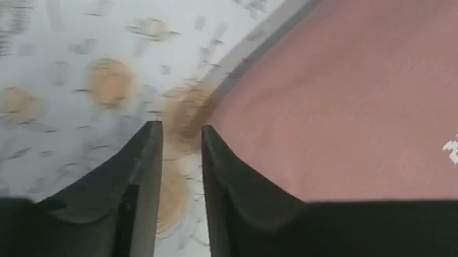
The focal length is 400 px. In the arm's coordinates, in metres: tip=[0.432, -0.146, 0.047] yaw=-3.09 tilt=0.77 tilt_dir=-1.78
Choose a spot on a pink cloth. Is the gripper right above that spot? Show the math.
Pink cloth: at (384, 100)
Where the gripper would land: (164, 116)
Error right in the image ≈ 0.092 m
Error up in the image ≈ 0.008 m
Image right, in the arm's axes = (cos(yaw), sin(yaw)) = (cos(-3.09), sin(-3.09)) = (-0.999, -0.052)
Image up, in the arm's axes = (-sin(yaw), cos(yaw)) = (0.052, -0.999)
Move = error right * image right + error up * image up = 0.092 * (-0.999, -0.052) + 0.008 * (0.052, -0.999) = (-0.091, -0.013) m
Goal = tip + move = (0.432, -0.146) + (-0.091, -0.013) = (0.341, -0.159) m
Distance to move = sqrt((-0.091)^2 + (-0.013)^2) = 0.092 m
Lined up (within 0.02 m)? 0.092 >= 0.02, so no
